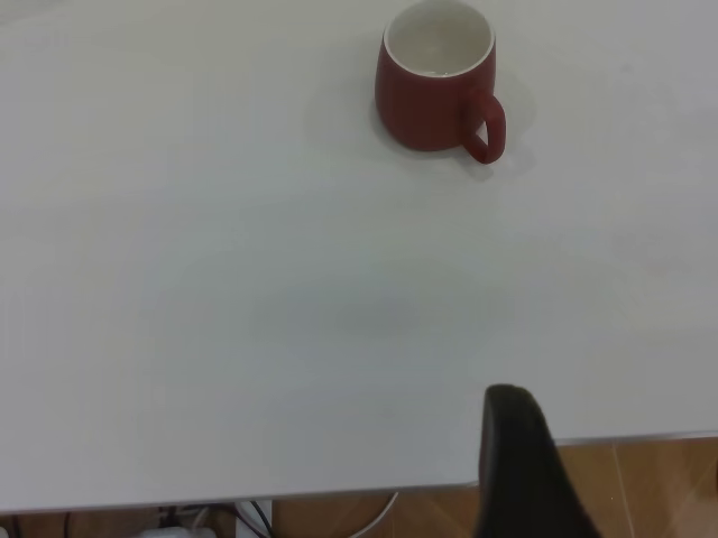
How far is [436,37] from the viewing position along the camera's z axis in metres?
0.525

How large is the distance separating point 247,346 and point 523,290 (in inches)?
7.82

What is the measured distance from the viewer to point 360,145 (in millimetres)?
548

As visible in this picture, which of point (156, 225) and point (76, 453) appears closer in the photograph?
point (76, 453)

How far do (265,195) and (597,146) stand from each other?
26.2cm

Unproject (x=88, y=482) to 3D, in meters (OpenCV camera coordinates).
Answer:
(-0.178, 0.132, 0.443)

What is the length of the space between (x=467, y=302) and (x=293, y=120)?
0.209 metres

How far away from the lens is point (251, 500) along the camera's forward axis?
43.9 cm

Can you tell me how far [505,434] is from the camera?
0.106m

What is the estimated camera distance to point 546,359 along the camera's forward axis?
468 millimetres

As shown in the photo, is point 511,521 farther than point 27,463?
No

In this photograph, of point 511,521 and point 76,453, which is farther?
point 76,453

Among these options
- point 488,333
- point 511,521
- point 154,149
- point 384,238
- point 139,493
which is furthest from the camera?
point 154,149

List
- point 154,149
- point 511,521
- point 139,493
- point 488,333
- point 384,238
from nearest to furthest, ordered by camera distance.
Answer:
1. point 511,521
2. point 139,493
3. point 488,333
4. point 384,238
5. point 154,149

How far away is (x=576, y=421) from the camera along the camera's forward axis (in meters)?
0.449

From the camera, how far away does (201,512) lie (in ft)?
3.895

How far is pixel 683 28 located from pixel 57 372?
1.860 ft

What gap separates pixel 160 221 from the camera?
0.523m

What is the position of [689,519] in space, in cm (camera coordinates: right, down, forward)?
(56.7, 42.7, 122.0)

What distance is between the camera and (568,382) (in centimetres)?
46.0

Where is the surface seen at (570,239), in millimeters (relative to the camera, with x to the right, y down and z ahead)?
(150, -28, 507)

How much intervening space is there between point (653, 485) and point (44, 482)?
1105 millimetres

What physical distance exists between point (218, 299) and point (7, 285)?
6.09 inches
